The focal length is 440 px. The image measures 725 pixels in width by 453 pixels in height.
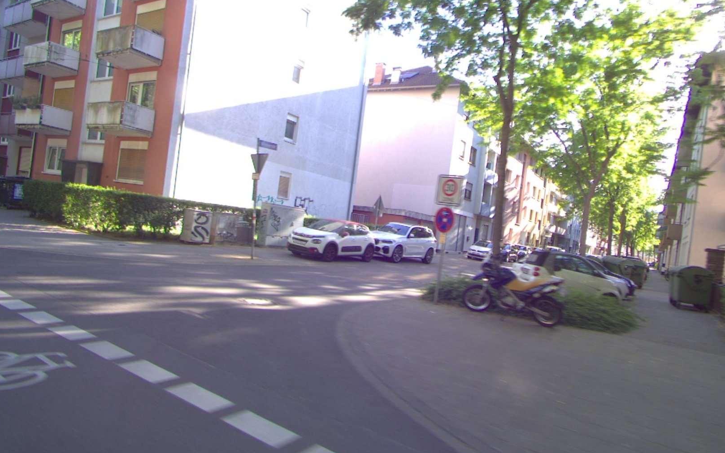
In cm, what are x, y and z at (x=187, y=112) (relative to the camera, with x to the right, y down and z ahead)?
(-675, -424, 1766)

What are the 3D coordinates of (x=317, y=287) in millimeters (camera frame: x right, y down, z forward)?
(-1053, 1390, 10549)

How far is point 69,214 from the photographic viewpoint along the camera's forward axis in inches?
598

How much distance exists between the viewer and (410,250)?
20.2m

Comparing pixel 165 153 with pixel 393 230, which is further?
pixel 393 230

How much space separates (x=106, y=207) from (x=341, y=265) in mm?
7514

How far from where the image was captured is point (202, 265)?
1120cm

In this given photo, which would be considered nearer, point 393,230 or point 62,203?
point 62,203

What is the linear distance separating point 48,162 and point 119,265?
17.4 m

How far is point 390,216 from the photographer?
2810 cm

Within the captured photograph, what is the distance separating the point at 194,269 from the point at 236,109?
1102 centimetres

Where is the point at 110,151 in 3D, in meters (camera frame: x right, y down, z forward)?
(-10.63, -3.07, 19.49)

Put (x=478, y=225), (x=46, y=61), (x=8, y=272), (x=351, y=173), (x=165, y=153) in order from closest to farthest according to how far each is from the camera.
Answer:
(x=8, y=272) < (x=165, y=153) < (x=46, y=61) < (x=351, y=173) < (x=478, y=225)

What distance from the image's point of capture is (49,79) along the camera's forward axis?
23176 millimetres

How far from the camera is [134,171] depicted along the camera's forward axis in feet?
60.8

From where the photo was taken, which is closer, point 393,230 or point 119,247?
point 119,247

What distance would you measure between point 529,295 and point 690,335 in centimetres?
405

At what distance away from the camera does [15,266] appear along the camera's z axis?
8069 mm

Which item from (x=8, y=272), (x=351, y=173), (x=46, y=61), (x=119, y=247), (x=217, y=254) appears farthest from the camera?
(x=351, y=173)

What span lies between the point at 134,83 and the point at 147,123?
264 cm

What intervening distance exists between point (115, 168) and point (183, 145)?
3693mm

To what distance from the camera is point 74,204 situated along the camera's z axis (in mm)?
14581

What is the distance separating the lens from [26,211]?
1685 centimetres
